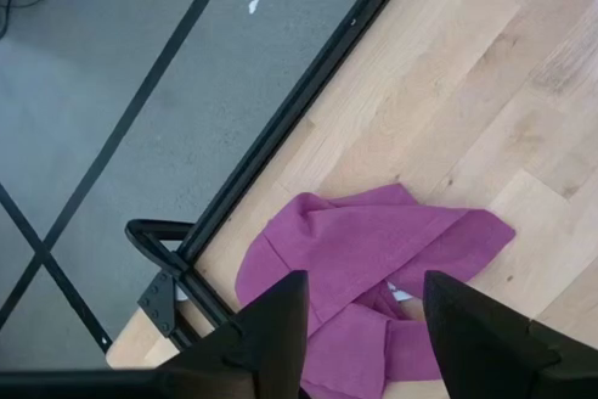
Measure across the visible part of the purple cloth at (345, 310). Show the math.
Actual size: about 21.8 cm
Edge pixels: (305, 388), (406, 192)
Size in pixels = sqrt((406 - 305)^2 + (388 - 192)^2) = 220 px
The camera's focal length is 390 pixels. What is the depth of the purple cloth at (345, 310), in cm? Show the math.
Distance from the camera = focal length * actual size / size in pixels = 390 * 21.8 / 220 = 38.6 cm
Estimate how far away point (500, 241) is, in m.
0.351
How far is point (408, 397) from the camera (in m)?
0.376
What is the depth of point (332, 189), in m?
0.413
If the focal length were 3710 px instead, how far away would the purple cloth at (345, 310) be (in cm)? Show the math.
Distance from the camera = focal length * actual size / size in pixels = 3710 * 21.8 / 220 = 367.6 cm
